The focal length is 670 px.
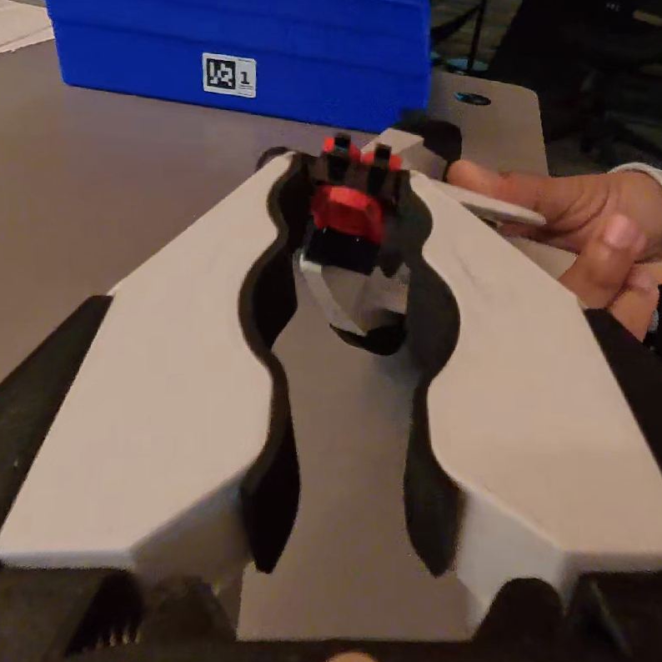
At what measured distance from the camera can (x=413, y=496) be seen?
0.09m

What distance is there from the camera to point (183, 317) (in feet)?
0.31

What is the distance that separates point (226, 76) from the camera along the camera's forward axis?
0.49 meters

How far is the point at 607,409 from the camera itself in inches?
3.12

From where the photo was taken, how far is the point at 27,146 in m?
0.42
